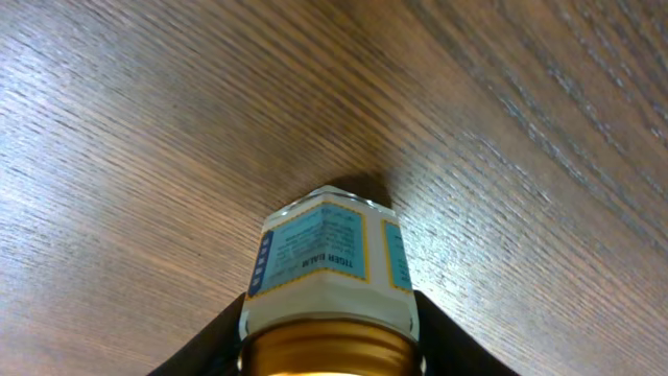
The range from the camera to point (75,29) is 7.4 cm.
Along the camera's viewing axis, point (343,92) is 8.0 cm out.
The z-distance from the camera to point (118,48) is 7.6 cm.
